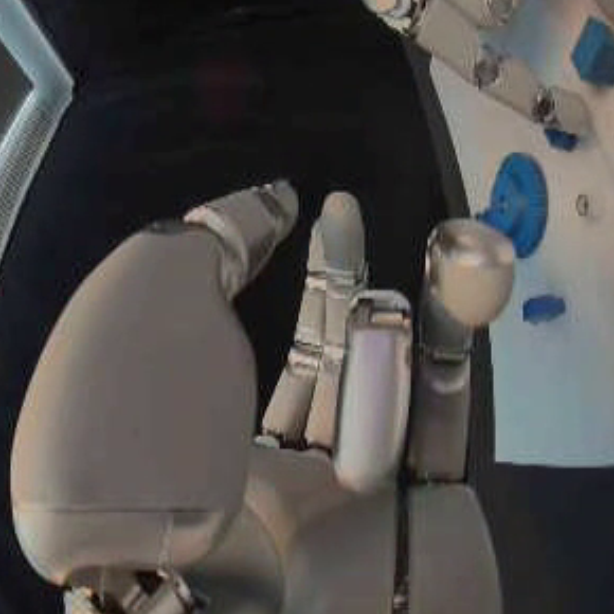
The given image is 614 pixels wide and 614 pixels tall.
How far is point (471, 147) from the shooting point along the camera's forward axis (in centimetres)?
25.9

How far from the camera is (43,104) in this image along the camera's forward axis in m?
0.887

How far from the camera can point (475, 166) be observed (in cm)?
25.6

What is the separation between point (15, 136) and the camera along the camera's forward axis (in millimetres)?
779

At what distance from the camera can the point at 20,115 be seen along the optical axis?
78.7 cm

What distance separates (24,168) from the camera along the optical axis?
0.837m
